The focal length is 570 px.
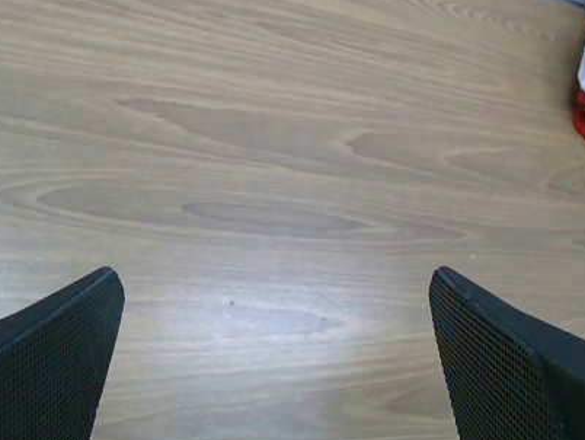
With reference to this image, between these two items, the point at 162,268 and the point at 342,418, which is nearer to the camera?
the point at 162,268

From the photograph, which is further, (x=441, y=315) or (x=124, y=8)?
(x=124, y=8)

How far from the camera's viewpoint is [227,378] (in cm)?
39.3

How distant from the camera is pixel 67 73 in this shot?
0.393 m

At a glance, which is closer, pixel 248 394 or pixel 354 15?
pixel 248 394

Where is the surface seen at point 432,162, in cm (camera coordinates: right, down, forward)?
(12.9, -5.3, 52.3)

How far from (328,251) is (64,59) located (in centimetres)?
23.8

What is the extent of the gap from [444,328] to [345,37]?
41.9 cm

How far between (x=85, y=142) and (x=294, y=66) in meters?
0.187

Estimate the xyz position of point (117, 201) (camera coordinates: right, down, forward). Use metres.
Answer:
(-0.119, -0.012, 0.388)

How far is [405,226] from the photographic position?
0.492 metres

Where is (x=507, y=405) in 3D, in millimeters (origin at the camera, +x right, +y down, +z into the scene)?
(37, 32, 98)

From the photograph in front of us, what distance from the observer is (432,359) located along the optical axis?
0.472 meters

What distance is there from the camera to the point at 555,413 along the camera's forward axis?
0.080m

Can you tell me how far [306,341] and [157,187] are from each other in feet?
0.513

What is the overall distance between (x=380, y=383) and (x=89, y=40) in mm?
336

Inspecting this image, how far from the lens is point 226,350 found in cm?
39.7

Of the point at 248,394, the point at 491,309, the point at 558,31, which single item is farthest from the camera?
the point at 558,31

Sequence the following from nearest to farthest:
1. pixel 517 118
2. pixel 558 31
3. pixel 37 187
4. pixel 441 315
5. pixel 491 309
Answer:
pixel 491 309 → pixel 441 315 → pixel 37 187 → pixel 517 118 → pixel 558 31

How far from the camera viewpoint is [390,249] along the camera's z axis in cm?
47.9

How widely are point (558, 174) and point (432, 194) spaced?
179mm

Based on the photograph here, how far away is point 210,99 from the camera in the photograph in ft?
1.433

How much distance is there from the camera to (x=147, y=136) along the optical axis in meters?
0.408
